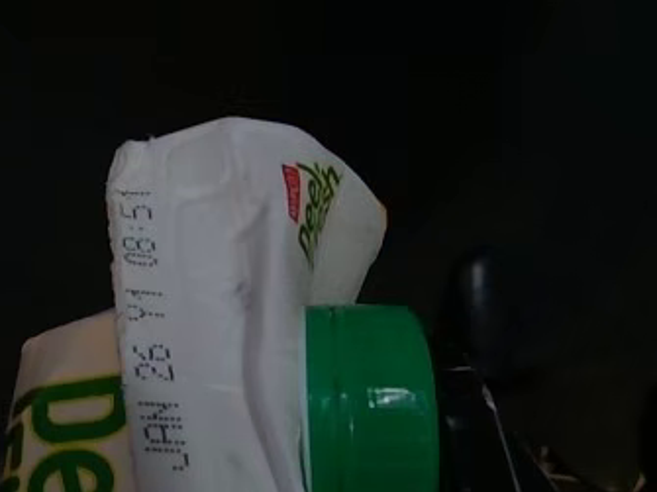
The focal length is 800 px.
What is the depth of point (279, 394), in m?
0.07
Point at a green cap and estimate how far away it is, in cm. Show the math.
Pixel: (371, 451)
Opposite edges: (308, 437), (436, 437)
Size in pixels = 436 - 308 = 128 px
Physical size ~ 1.2 cm
Depth = focal length * physical size / size in pixels = 800 * 1.2 / 128 = 7.5 cm
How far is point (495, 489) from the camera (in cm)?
7.0
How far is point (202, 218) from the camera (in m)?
0.08
